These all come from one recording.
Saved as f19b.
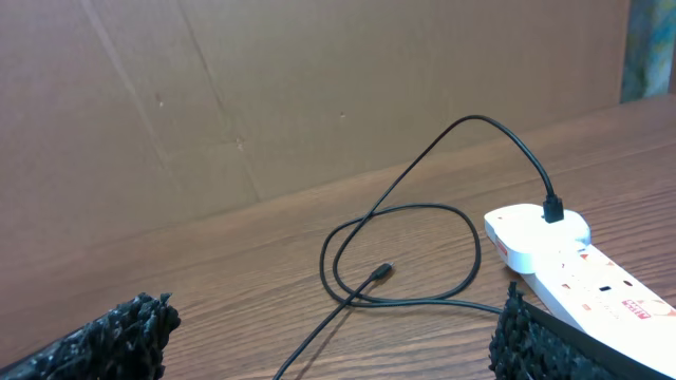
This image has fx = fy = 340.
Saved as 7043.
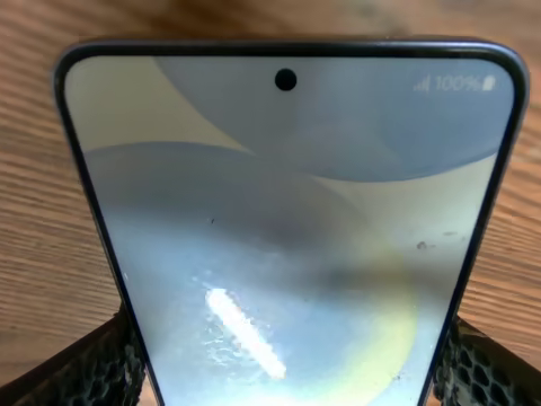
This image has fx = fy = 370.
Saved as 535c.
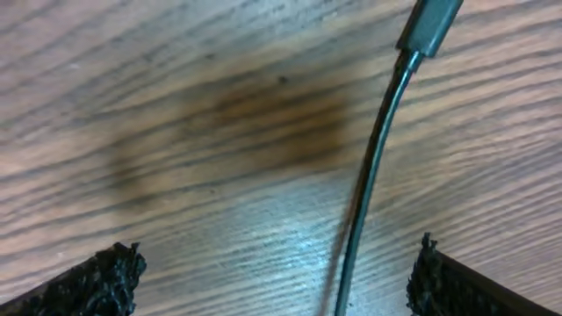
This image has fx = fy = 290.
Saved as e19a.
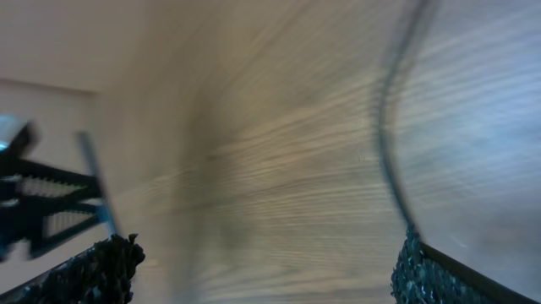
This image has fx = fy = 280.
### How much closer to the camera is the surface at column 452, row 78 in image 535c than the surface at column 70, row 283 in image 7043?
0.040 m.

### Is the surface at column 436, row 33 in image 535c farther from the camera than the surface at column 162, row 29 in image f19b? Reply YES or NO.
NO.

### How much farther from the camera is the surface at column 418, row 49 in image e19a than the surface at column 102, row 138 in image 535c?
0.100 m.

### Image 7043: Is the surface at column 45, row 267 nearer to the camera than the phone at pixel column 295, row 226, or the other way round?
The phone at pixel column 295, row 226.

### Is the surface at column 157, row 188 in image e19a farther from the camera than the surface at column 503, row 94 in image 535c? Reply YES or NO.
YES.

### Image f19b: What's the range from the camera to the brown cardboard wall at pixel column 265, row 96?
0.579 m.

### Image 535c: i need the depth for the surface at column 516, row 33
0.104 m.

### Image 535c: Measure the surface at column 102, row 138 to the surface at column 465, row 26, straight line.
0.141 m.

